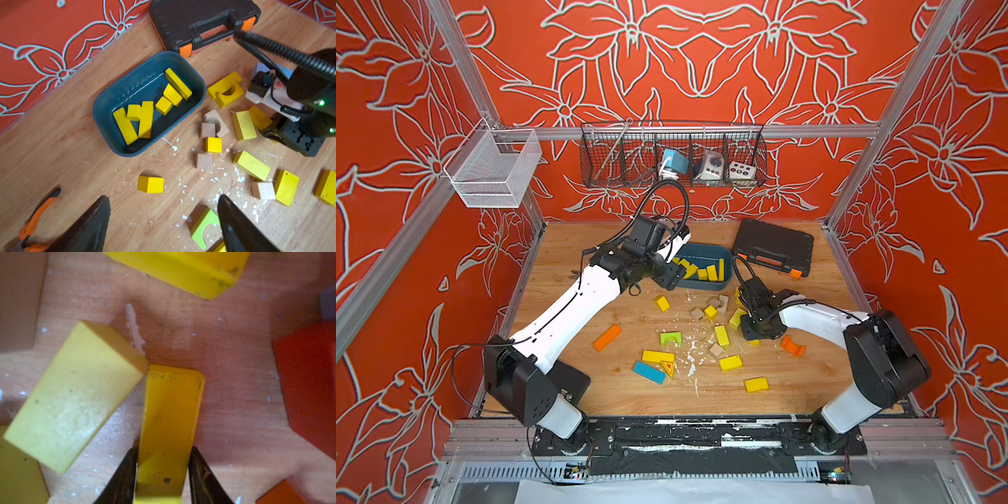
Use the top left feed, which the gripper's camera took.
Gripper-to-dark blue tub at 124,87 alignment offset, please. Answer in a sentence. You'd go 9.5 centimeters to the left and 0.1 centimeters up.
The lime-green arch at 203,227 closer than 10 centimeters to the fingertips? No.
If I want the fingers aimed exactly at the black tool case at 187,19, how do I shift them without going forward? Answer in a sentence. Adjust 6.8 centimeters to the right and 14.6 centimeters up.
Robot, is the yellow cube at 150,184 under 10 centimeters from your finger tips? No.
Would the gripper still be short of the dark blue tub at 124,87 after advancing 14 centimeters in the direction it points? Yes.
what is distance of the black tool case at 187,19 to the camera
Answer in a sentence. The depth is 37.7 centimeters.
